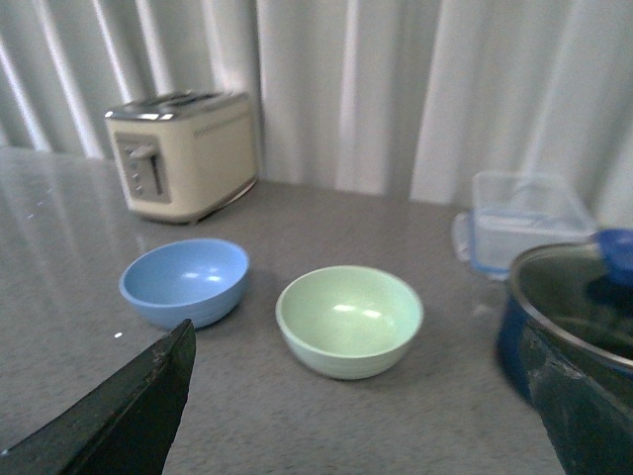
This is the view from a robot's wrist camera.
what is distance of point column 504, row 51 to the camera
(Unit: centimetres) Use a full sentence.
From the lens, point column 504, row 51 is about 57.7 cm away.
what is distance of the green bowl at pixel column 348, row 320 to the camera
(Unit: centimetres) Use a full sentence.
From the lens, the green bowl at pixel column 348, row 320 is about 42.4 cm away.
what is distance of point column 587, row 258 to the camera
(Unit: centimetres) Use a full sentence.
From the lens, point column 587, row 258 is about 36.1 cm away.
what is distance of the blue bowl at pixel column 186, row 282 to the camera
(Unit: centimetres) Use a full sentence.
From the lens, the blue bowl at pixel column 186, row 282 is about 48.4 cm away.
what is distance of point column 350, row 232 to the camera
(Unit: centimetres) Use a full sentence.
From the lens, point column 350, row 232 is about 62.7 cm away.
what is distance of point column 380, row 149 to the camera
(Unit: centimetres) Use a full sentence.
From the lens, point column 380, row 149 is about 70.8 cm away.
